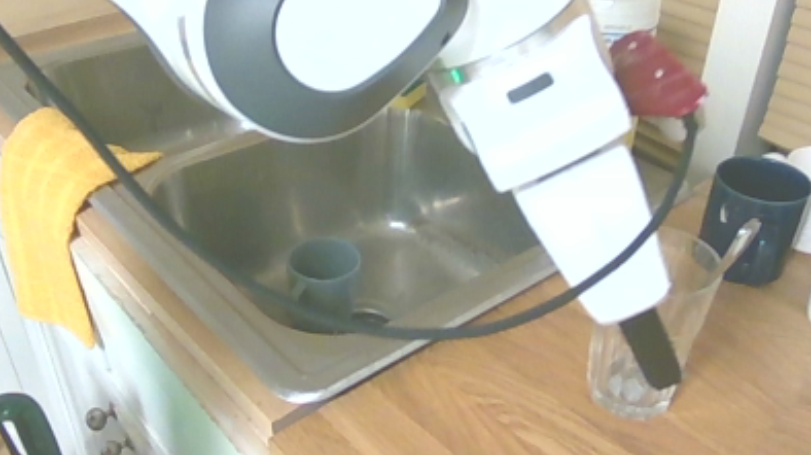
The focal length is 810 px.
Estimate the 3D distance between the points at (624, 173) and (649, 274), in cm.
4.7
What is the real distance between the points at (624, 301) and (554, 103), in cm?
9.2
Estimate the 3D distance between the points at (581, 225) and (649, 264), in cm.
3.5
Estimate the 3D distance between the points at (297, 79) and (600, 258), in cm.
14.9
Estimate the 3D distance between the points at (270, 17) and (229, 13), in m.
0.016
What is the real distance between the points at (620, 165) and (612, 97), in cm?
2.8
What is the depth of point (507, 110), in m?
0.351
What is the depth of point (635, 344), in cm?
42.6
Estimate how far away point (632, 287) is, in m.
0.353
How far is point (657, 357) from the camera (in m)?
0.434
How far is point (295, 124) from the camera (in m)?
0.318
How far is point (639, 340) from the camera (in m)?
0.424
